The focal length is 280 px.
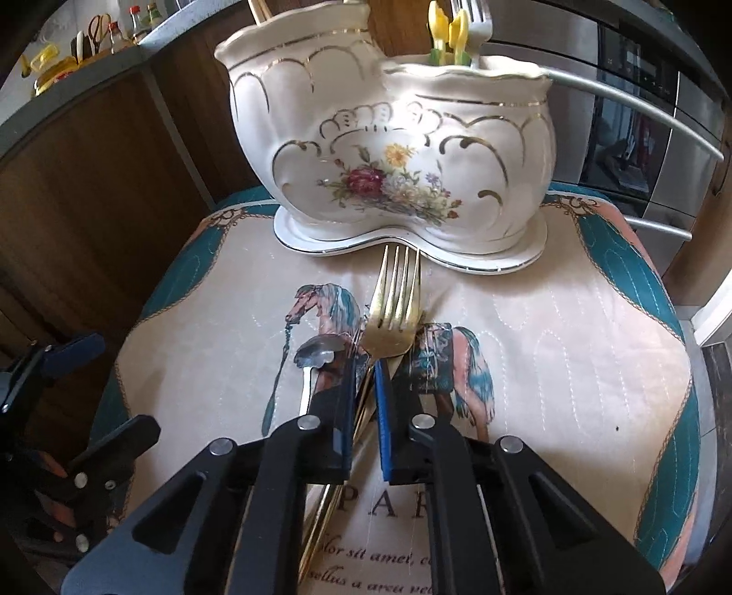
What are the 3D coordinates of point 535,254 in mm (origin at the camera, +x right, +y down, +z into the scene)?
(97, -26, 135)

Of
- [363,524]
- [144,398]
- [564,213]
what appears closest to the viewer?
[363,524]

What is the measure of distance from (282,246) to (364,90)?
13.6cm

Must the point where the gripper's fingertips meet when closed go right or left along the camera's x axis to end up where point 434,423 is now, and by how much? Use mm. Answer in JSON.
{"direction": "right", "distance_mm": 21}

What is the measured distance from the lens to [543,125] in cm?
8.4

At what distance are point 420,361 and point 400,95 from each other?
12.4 cm

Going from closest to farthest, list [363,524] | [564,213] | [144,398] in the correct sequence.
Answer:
1. [363,524]
2. [144,398]
3. [564,213]

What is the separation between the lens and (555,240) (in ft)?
0.535

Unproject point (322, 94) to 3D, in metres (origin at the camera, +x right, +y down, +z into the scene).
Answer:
(-0.017, -0.087, 0.096)

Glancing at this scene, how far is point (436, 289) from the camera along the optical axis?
0.527 feet

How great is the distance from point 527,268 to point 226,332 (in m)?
0.198

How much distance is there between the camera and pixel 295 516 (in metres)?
0.049

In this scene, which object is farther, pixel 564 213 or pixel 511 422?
pixel 564 213

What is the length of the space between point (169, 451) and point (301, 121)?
0.193 metres

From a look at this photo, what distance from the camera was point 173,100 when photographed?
305 mm

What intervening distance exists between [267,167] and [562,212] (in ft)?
0.709

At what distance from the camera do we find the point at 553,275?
0.484 feet

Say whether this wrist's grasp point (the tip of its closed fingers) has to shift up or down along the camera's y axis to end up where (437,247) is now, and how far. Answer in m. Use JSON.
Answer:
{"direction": "up", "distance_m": 0.065}

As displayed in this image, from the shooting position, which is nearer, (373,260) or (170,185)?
(373,260)

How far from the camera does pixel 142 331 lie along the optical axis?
18.4cm

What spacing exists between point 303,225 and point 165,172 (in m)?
0.399

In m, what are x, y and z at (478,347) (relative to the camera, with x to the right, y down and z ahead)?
(0.059, 0.024, 0.134)

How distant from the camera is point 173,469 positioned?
11.5 centimetres

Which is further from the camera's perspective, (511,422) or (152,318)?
(152,318)

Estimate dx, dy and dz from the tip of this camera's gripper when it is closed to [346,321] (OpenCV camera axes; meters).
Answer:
(-0.010, -0.024, 0.030)

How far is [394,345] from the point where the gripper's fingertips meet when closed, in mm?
22

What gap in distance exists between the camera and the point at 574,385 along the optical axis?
0.108 metres
